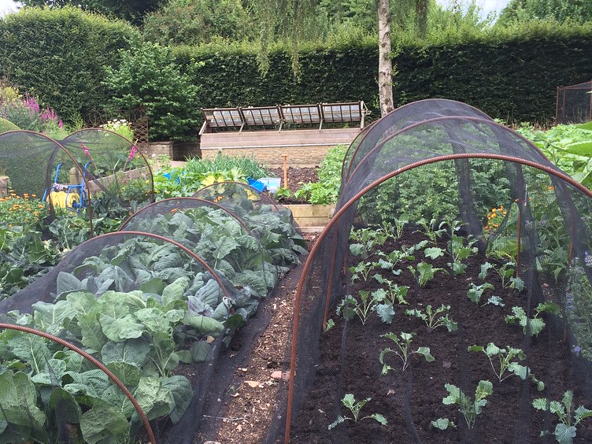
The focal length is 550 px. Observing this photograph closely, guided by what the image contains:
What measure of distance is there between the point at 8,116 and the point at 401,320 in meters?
9.50

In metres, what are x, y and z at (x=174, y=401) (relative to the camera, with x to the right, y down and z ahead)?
(-0.59, 0.86, 2.62)

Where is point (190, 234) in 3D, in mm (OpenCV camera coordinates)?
(-889, 109, 4605)

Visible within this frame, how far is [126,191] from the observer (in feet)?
21.3

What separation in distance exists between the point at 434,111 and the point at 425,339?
6.11ft

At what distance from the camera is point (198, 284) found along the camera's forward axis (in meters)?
3.63

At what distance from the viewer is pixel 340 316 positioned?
3725mm

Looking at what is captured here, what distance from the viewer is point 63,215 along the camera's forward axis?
19.1 ft

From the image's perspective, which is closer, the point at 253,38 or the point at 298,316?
the point at 298,316

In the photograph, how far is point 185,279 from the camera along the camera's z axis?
3.39m

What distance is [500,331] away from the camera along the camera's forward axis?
336 cm

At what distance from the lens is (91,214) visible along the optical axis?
5751mm

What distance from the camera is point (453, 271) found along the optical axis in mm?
3665

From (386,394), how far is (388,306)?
646mm

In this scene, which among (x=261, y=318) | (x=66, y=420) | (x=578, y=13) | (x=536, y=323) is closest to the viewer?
(x=66, y=420)

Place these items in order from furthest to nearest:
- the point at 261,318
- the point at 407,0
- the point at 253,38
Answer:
the point at 253,38 > the point at 407,0 > the point at 261,318

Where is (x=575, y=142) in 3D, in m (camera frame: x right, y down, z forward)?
(2.18, -0.62, 4.49)

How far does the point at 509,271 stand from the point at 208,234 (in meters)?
2.26

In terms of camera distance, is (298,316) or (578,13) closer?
(298,316)

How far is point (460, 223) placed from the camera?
3664 millimetres

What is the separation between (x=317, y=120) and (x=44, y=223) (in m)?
8.07

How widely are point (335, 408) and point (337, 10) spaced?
19.4m

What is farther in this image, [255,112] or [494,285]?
[255,112]
